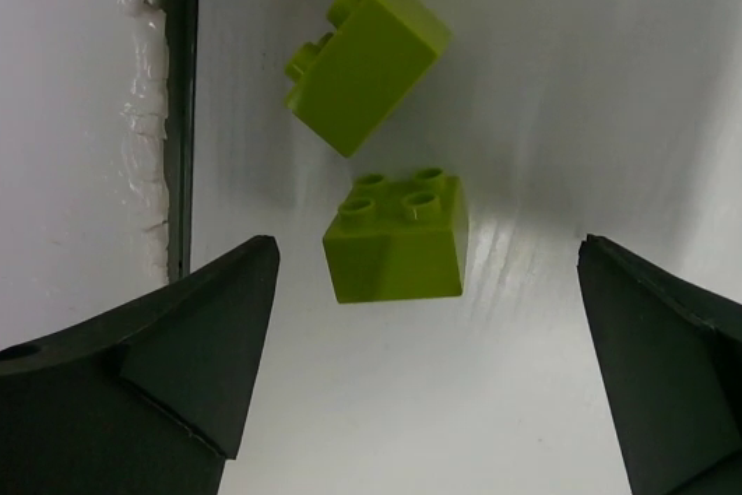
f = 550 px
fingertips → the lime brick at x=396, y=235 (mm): 23
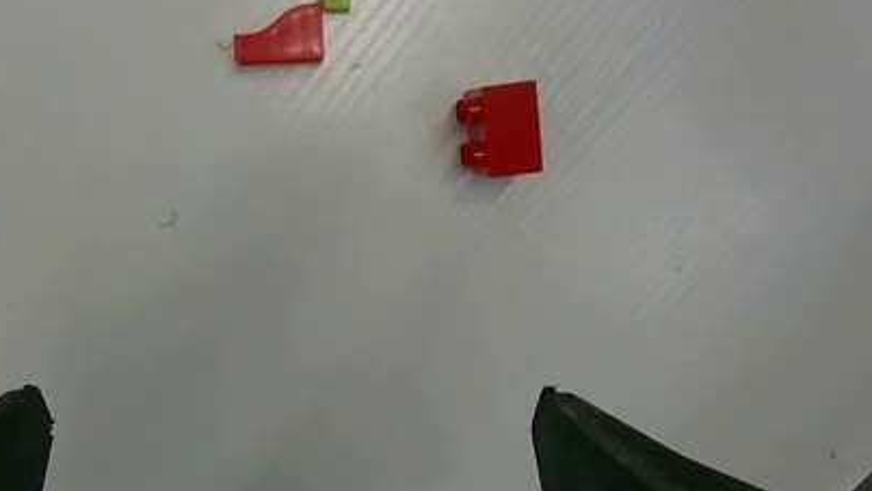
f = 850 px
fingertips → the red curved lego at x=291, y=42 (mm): 193
